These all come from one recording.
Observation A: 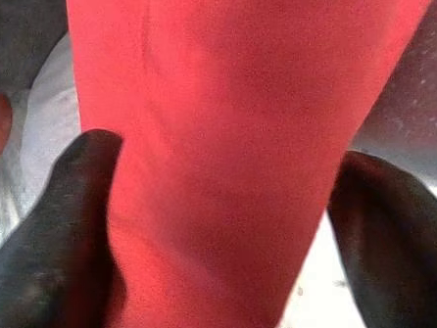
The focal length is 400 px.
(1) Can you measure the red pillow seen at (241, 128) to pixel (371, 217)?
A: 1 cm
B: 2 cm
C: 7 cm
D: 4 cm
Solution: D
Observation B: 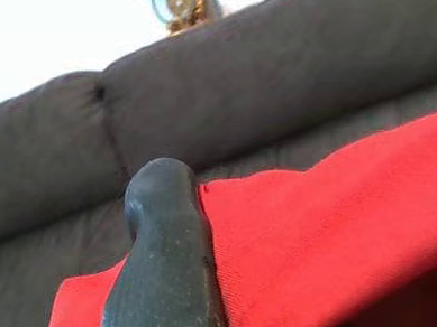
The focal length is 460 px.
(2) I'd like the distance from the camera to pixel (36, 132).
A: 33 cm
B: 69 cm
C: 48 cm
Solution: B
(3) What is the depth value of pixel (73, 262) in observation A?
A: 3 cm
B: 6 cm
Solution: B
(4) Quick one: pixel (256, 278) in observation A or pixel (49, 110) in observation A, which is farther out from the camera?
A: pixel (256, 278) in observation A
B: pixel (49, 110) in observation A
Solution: B
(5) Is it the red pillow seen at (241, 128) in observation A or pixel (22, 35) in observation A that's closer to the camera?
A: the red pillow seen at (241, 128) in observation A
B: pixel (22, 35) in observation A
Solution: A
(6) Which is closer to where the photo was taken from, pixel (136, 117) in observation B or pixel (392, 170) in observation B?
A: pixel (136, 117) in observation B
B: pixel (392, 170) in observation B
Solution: B
